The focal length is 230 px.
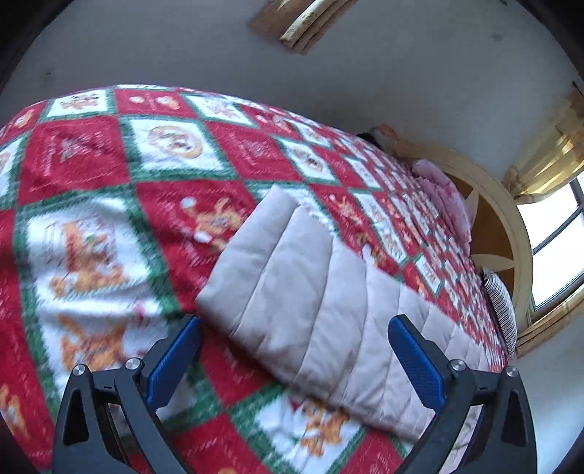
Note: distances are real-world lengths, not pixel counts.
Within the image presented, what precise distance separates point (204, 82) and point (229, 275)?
3.714 feet

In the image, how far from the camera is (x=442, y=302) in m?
0.34

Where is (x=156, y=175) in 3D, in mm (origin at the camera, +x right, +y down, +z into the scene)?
(-103, -57, 141)

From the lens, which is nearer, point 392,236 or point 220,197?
point 220,197

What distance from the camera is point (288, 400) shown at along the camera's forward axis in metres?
0.12

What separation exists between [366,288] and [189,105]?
28.5 centimetres

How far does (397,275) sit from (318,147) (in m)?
0.25

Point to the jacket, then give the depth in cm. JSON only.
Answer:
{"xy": [307, 291], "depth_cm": 14.1}

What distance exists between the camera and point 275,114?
0.34m

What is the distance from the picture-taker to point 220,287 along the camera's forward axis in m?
0.11

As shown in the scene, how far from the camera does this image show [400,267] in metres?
0.30

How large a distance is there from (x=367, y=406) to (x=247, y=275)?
123mm

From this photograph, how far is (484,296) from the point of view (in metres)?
0.94

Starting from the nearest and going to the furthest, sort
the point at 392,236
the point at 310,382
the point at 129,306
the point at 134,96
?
the point at 129,306
the point at 310,382
the point at 134,96
the point at 392,236

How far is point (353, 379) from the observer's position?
0.13 meters

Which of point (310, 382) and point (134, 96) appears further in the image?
point (134, 96)

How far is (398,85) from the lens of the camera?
1.27 meters

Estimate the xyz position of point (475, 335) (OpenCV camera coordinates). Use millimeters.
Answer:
(513, 238, 448)
